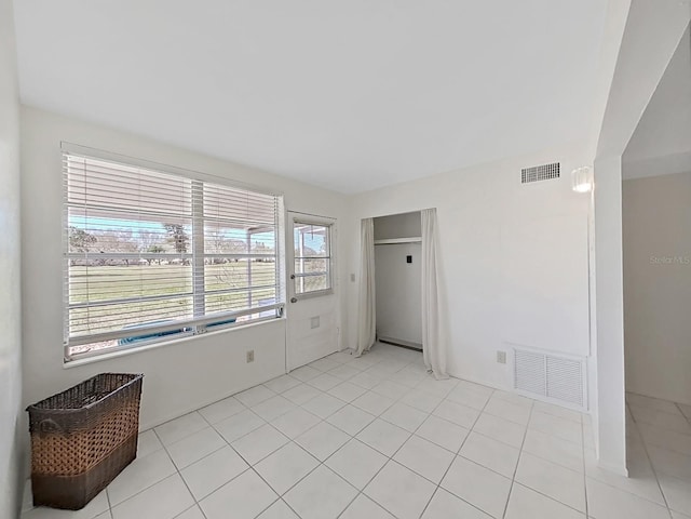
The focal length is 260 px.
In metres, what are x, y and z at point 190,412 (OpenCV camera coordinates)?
(-1.40, 1.38, 2.38)

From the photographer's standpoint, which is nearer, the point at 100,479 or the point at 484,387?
the point at 100,479

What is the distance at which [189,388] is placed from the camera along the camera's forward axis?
2395mm

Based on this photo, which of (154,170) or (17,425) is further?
(154,170)

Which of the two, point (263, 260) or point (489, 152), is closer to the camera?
point (489, 152)

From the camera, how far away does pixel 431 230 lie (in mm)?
3203

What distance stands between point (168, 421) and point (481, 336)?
3.10m

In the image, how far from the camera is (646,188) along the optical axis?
2.57m

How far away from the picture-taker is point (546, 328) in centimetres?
249

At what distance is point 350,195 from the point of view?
160 inches

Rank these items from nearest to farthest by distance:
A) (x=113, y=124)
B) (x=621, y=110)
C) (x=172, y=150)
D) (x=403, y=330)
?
(x=621, y=110) < (x=113, y=124) < (x=172, y=150) < (x=403, y=330)

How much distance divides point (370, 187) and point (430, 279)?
1506 mm

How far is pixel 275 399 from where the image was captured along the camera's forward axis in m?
2.61

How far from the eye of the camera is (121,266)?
6.83ft

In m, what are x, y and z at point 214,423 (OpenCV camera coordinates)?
(-1.11, 1.38, 2.23)

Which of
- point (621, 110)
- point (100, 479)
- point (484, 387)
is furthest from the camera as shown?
point (484, 387)

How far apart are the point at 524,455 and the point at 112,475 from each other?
270cm

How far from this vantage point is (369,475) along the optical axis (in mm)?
1676

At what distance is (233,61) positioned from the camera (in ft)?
4.52

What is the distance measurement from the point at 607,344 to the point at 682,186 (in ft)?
6.50

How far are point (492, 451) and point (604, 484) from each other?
0.58 m

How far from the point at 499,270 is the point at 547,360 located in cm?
92

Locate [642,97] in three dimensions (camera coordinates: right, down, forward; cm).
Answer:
(131, -71, 117)
